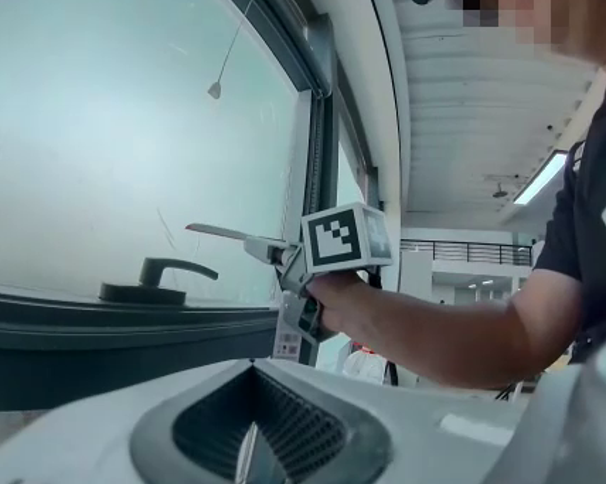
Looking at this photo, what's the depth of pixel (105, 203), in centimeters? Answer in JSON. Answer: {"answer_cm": 19}
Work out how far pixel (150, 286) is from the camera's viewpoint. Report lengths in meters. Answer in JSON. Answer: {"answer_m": 0.22}
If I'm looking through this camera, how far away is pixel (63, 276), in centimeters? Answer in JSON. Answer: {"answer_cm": 14}
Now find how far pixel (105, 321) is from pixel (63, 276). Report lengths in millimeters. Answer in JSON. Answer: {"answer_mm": 76}
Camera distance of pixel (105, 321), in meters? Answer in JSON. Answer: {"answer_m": 0.15}
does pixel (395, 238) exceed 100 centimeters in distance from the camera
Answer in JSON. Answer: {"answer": true}
